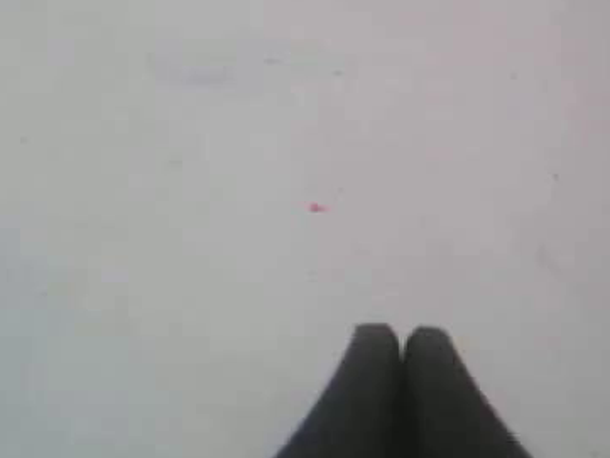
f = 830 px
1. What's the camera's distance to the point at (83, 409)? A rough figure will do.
about 29 centimeters
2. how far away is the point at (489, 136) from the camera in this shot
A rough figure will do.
about 42 centimeters
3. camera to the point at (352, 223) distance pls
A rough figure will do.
about 36 centimeters
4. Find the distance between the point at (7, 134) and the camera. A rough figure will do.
about 39 centimeters
